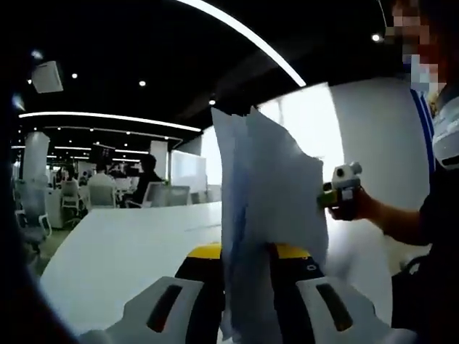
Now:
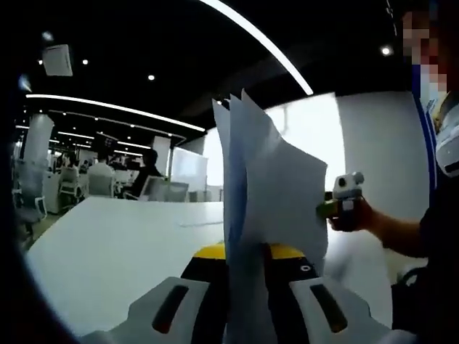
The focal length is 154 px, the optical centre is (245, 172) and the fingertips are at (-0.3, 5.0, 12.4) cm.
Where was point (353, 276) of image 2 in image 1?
[355, 268]
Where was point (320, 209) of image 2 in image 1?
[320, 199]
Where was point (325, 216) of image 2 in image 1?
[324, 207]
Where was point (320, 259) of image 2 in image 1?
[323, 253]
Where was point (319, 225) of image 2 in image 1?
[320, 217]
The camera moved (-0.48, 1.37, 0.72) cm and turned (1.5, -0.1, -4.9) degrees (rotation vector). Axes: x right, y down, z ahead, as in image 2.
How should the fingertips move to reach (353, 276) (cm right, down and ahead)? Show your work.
Same point in image 1: (355, 268)
Lens distortion: too large to triangulate
Estimated depth ≈ 17.2 cm
Right of the camera ≈ 19.2 cm
Down from the camera ≈ 18.6 cm
Offset = (right, down, depth) − fingertips = (19.2, 18.6, 17.2) − (-0.3, 5.0, 12.4) = (19.5, 13.6, 4.8) cm
Would closing now pinch that exact spot? no
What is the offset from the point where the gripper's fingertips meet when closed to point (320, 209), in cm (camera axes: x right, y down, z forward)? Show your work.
Same point in image 1: (320, 199)
Lens distortion: too large to triangulate
Estimated depth ≈ 28.0 cm
Right of the camera ≈ 15.3 cm
Down from the camera ≈ 7.6 cm
Offset = (right, down, depth) − fingertips = (15.3, 7.6, 28.0) − (-0.3, 5.0, 12.4) = (15.6, 2.6, 15.6) cm
Would closing now pinch that exact spot? no
